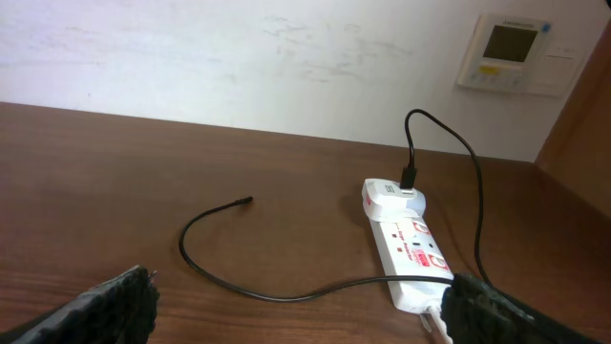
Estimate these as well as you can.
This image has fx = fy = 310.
Query: Compared with the spot at pixel column 500, row 98, is the spot at pixel column 341, row 329 closer to the camera?
Result: Yep
Query: Is the spot at pixel column 347, row 313 less than 0.1m out from the lens?
Result: Nope
Query: What distance separates the spot at pixel column 324, row 260 from the camera? (in metres)
Result: 0.34m
Query: I need to know: is the spot at pixel column 381, row 75 over 0.24m from the camera?
Result: Yep
Query: Estimate the distance between the camera and the spot at pixel column 603, row 124. (in metres)
Result: 0.55m
Query: what depth is the spot at pixel column 572, row 118 at
(in metres)
Result: 0.60m
